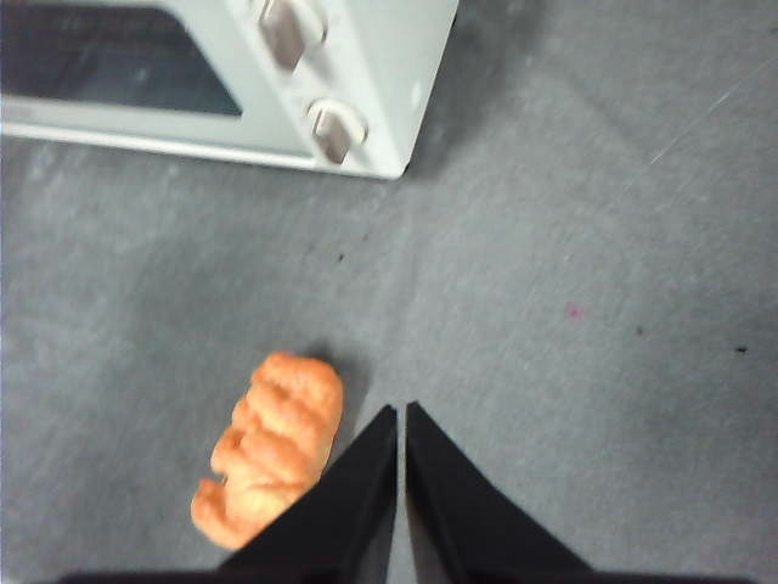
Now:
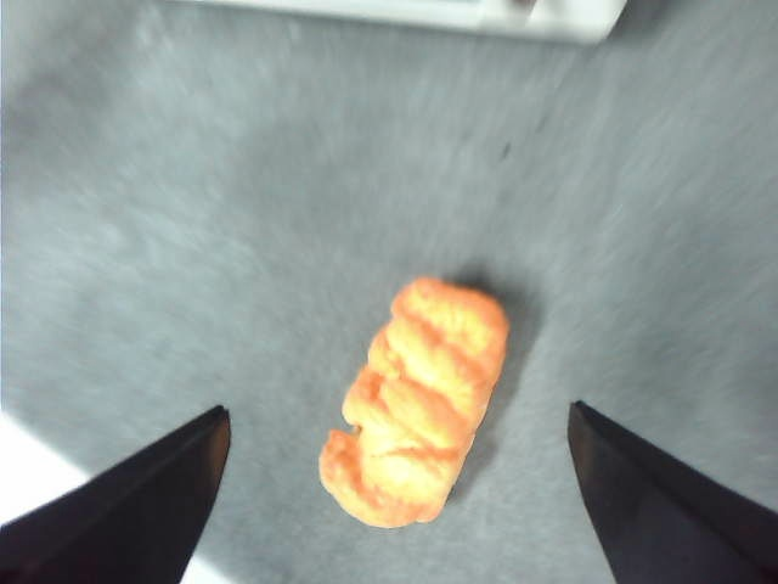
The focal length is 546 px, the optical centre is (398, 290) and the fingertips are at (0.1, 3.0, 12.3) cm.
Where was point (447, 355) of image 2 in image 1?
[292, 407]
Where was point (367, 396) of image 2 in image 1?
[230, 446]
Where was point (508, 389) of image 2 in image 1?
[347, 434]
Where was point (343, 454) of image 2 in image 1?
[211, 497]
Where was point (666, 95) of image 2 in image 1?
[447, 215]
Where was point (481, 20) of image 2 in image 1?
[316, 164]
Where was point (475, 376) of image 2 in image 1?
[314, 421]
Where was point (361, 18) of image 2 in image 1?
[228, 160]
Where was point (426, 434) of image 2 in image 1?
[276, 471]
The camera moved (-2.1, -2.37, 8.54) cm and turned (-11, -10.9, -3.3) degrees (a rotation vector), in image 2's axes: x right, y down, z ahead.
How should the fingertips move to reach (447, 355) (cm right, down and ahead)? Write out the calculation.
Same point in image 1: (292, 407)
Lens distortion: small
Without the rotation = (292, 407) rotated by (11, 10.9, 3.3) degrees = (395, 296)
Parallax in y = 296 − 355 = -59 px
Pixels from centre = 296 − 290 = 6 px
Depth = (focal length × move down − pixels from centre × move ahead) ÷ parallax = (546 × (-2.37) − 6 × 8.54) ÷ (-59) = (-1294.02 − 51.24) ÷ (-59) = -1345.26 ÷ (-59) = 22.8 cm
Right of the camera = (x − centre x) × depth ÷ focal length = (447 − 398) × 22.8 ÷ 546 = 2.0 cm
Down from the camera = (y − centre y) × depth ÷ focal length = (355 − 290) × 22.8 ÷ 546 = 2.7 cm
Offset = (right, down, depth) − fingertips = (2.0, 2.7, 22.8) − (0.1, 3.0, 12.3) = (1.9, -0.3, 10.5) cm
Would the fingertips close on that exact spot? no
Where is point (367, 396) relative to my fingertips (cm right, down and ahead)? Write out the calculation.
Same point in image 1: (230, 446)
Lens distortion: small
Without the rotation = (230, 446) rotated by (11, 10.9, 3.3) degrees = (337, 327)
Parallax in y = 327 − 396 = -69 px
Pixels from centre = 327 − 290 = 37 px
Depth = (focal length × move down − pixels from centre × move ahead) ÷ parallax = (546 × (-2.37) − 37 × 8.54) ÷ (-69) = (-1294.02 − 315.98) ÷ (-69) = -1610 ÷ (-69) = 23.3 cm
Right of the camera = (x − centre x) × depth ÷ focal length = (367 − 398) × 23.3 ÷ 546 = -1.3 cm
Down from the camera = (y − centre y) × depth ÷ focal length = (396 − 290) × 23.3 ÷ 546 = 4.5 cm
Offset = (right, down, depth) − fingertips = (-1.3, 4.5, 23.3) − (0.1, 3.0, 12.3) = (-1.4, 1.5, 11.0) cm
Would the fingertips close on that exact spot? no
